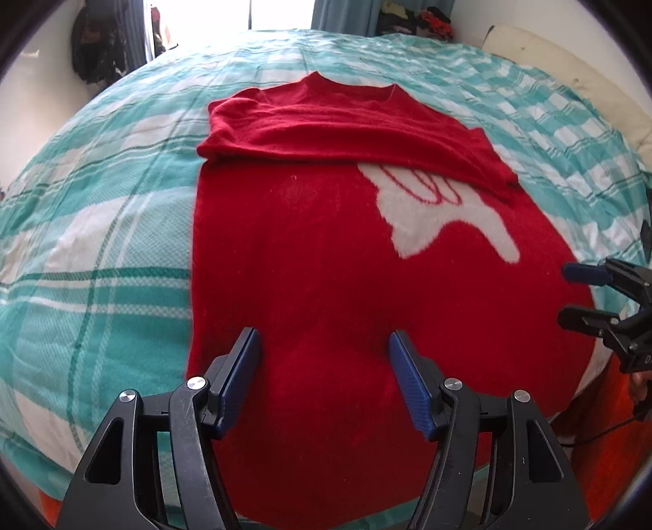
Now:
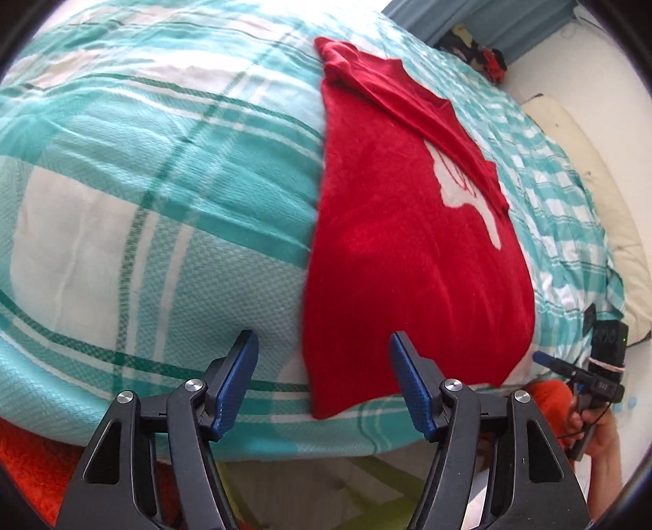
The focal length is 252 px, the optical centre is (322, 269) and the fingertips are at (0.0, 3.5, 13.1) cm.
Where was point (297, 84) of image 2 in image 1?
[170, 198]
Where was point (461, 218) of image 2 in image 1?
[440, 257]
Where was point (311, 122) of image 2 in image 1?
[175, 257]
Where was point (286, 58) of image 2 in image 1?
[171, 158]
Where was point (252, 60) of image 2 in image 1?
[130, 190]
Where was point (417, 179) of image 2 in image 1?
[343, 246]
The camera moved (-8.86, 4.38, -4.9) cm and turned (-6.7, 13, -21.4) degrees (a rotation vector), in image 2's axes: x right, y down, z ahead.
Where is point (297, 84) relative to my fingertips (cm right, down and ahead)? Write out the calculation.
Same point in image 1: (170, 198)
Lens distortion: too large to triangulate
Depth: about 16.4 cm
Right of the camera: about -2.1 cm
Down from the camera: about -15.1 cm
From the fingertips = (right, down, depth) - fingertips = (-2.1, -15.1, 16.4) - (0.0, 3.5, 13.1) = (-2.1, -18.6, 3.3) cm
Between the fingers? no
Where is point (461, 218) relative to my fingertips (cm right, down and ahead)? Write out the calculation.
Same point in image 1: (440, 257)
Lens distortion: too large to triangulate
Depth: about 19.7 cm
Right of the camera: about 12.4 cm
Down from the camera: about -4.6 cm
From the fingertips = (right, down, depth) - fingertips = (12.4, -4.6, 19.7) - (0.0, 3.5, 13.1) = (12.4, -8.1, 6.6) cm
Between the fingers? no
